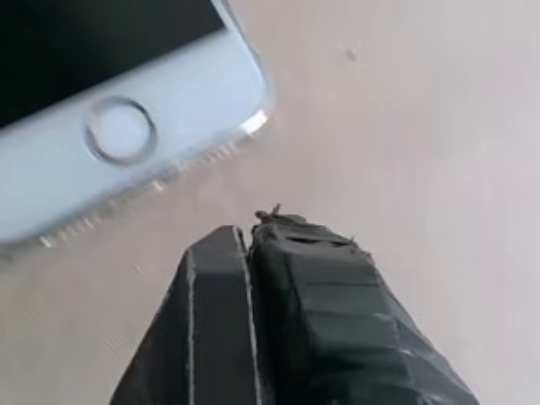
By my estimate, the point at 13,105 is 10.8 centimetres from the camera.
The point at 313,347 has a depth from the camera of 6.6 centimetres.
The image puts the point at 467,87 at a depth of 16.2 centimetres.
